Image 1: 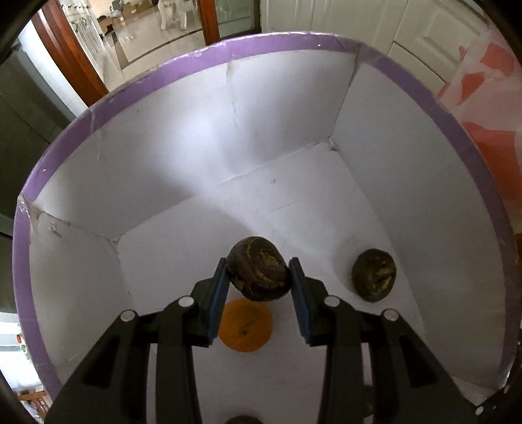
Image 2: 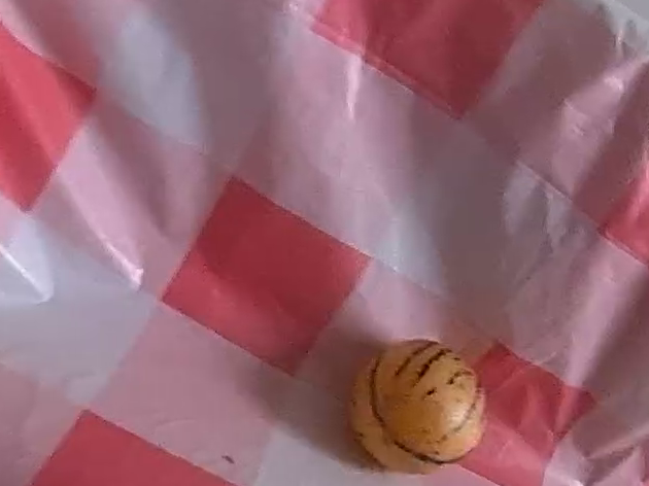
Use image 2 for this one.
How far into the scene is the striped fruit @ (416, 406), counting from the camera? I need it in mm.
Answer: 190
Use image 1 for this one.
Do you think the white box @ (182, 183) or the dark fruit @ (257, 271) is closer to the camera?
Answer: dark fruit
